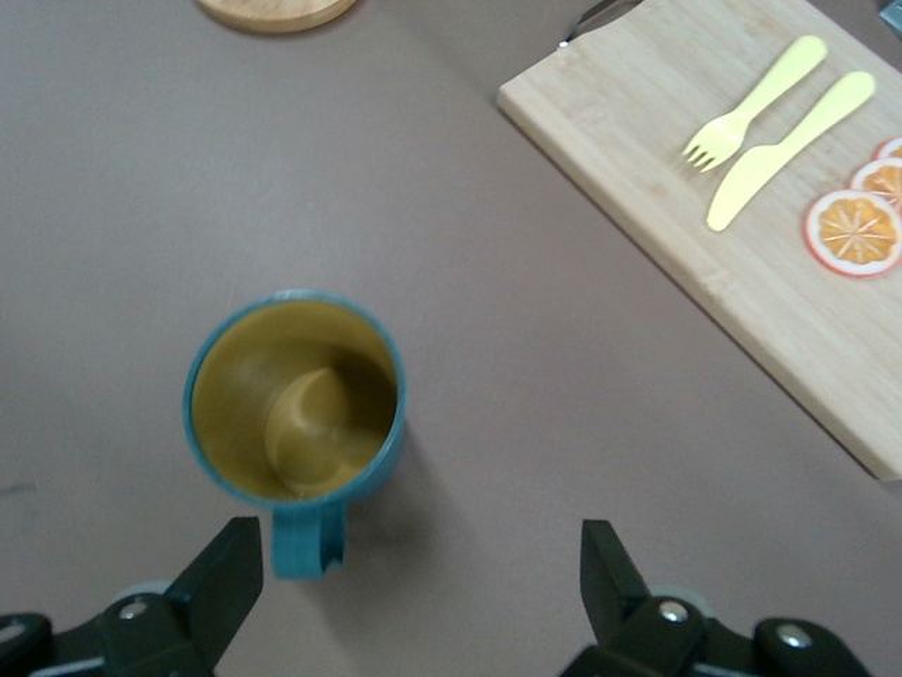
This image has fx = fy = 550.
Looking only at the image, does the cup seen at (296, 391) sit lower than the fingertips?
no

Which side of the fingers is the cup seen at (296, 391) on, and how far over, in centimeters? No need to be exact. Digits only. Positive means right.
-8

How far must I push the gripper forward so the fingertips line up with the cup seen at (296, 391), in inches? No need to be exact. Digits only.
5

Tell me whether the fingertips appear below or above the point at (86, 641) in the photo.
above

